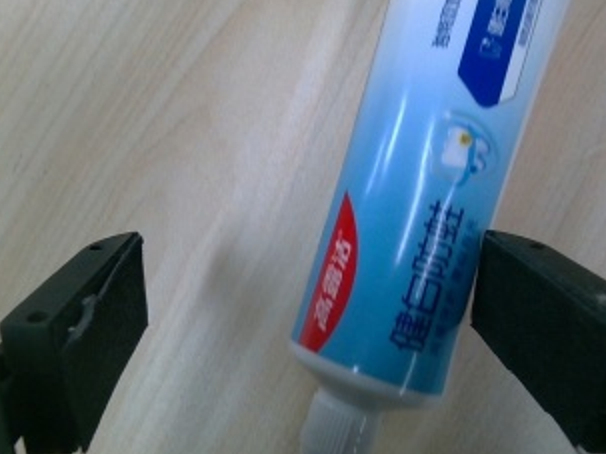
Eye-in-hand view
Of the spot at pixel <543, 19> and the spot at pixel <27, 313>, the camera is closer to the spot at pixel <27, 313>.
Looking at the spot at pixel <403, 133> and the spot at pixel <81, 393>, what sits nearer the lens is the spot at pixel <81, 393>.
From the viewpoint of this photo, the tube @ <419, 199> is 9.6cm away.
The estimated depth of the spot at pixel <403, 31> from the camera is 10.5cm.
